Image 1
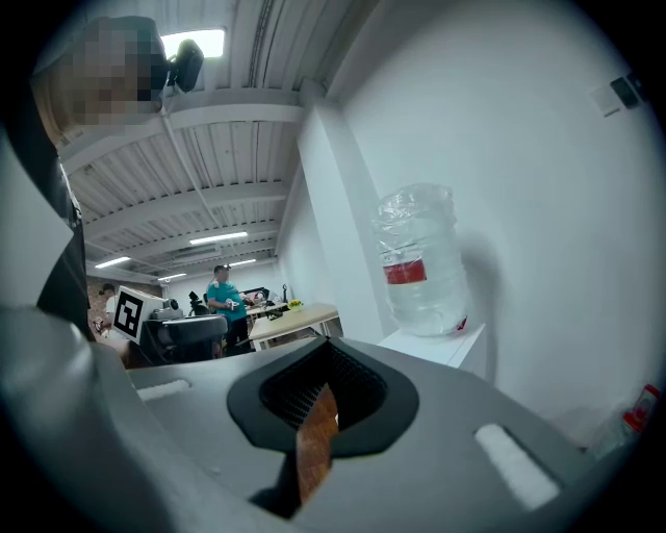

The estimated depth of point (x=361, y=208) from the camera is 86.2 centimeters.
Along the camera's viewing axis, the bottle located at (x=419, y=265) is 37.8 centimeters out.
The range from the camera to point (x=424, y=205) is 35.3 centimeters.
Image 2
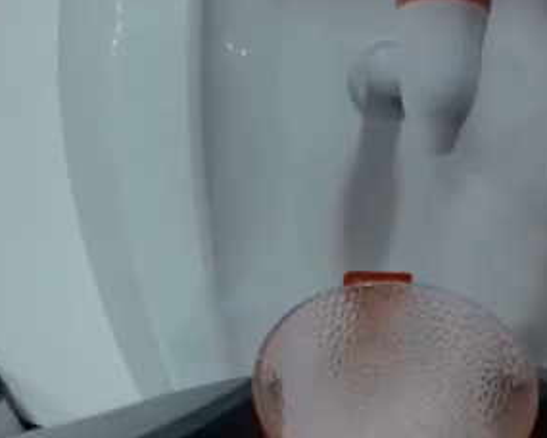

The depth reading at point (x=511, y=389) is 6.2 centimeters.
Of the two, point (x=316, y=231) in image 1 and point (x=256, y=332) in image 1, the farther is point (x=316, y=231) in image 1.
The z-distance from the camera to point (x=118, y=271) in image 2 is 31.8 centimeters.
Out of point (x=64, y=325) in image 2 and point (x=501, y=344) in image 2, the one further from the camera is point (x=64, y=325) in image 2.
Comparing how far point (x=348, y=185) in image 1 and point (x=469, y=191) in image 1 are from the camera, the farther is point (x=348, y=185) in image 1.
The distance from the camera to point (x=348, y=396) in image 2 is 9.8 centimeters.
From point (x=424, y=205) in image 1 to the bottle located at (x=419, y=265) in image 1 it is 15.5 centimeters.
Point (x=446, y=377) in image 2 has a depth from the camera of 8.6 centimeters.
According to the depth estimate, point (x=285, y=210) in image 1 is 280.3 centimeters from the camera.
